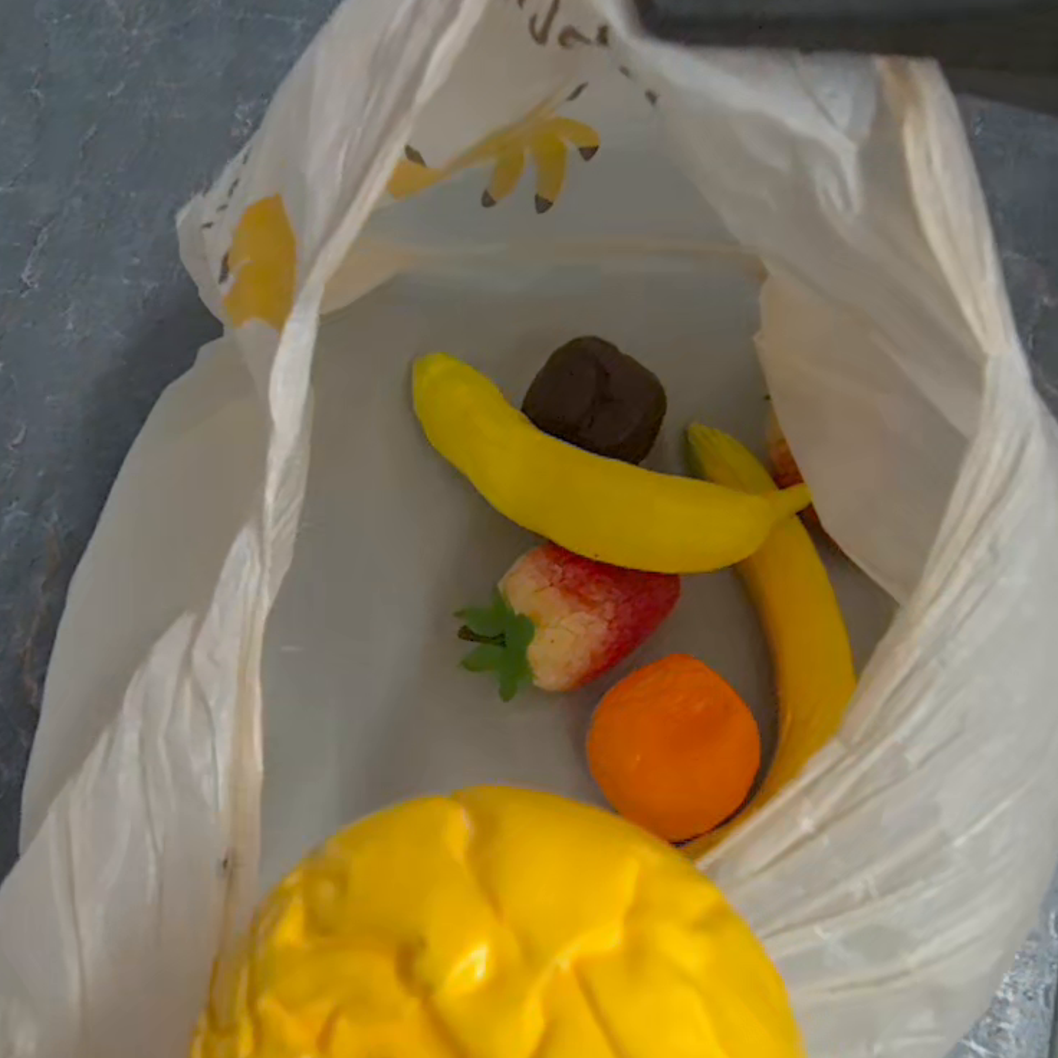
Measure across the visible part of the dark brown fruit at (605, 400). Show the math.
Physical size ≈ 5.2 cm
Endpoints: (541, 369), (661, 428)
Size in the image = √((661 − 541)² + (428 − 369)²) = 134 px
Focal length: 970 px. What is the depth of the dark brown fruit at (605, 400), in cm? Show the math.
Distance = focal length × physical size / size in the image = 970 × 5.2 / 134 = 37.6 cm
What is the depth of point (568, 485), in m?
0.348
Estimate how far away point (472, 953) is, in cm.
7.9
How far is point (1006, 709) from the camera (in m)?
0.141
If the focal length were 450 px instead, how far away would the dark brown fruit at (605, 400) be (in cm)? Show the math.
Distance = focal length × physical size / size in the image = 450 × 5.2 / 134 = 17.5 cm
